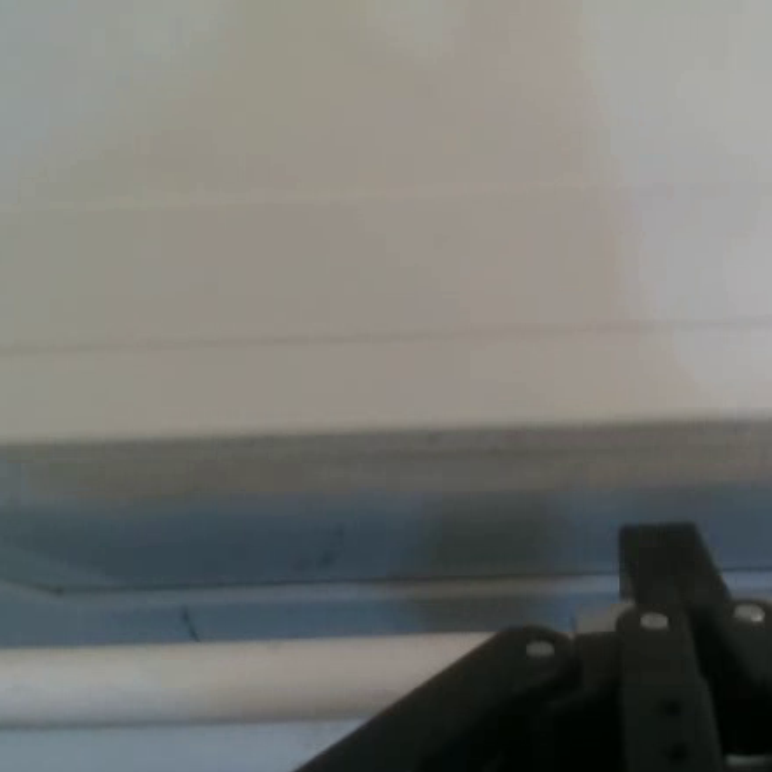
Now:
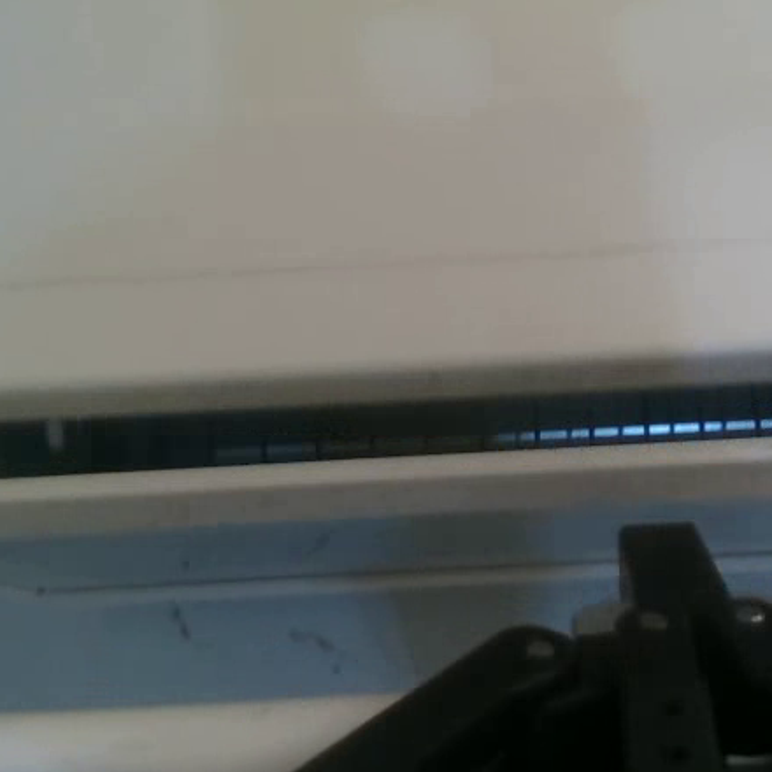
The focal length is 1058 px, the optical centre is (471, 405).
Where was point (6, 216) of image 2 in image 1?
[63, 284]
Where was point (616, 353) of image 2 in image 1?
[601, 419]
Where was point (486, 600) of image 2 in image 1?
[485, 609]
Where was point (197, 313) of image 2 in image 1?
[232, 375]
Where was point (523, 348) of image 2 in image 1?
[519, 412]
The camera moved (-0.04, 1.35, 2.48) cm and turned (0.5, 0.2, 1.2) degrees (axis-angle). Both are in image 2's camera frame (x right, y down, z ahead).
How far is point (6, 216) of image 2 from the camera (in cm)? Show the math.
In image 1: (63, 284)
Lens distortion: small
Without the rotation = (63, 284) rotated by (-0.5, -0.2, -1.2) degrees = (57, 302)
Disparity in y = 302 - 216 = 86 px
Pixels from centre = 302 - 405 = -103 px
Depth = (focal length · move down - pixels from centre · move ahead) / disparity = (1058 · 1.35 - (-103) · 2.48) / 86 = (1428.3 - (-255.44)) / 86 = 1683.74 / 86 = 19.6 cm
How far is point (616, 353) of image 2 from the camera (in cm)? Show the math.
In image 1: (601, 419)
Lens distortion: small
Without the rotation = (601, 419) rotated by (-0.5, -0.2, -1.2) degrees = (598, 426)
Disparity in y = 426 - 353 = 73 px
Pixels from centre = 426 - 405 = 21 px
Depth = (focal length · move down - pixels from centre · move ahead) / disparity = (1058 · 1.35 - 21 · 2.48) / 73 = (1428.3 - 52.08) / 73 = 1376.22 / 73 = 18.9 cm
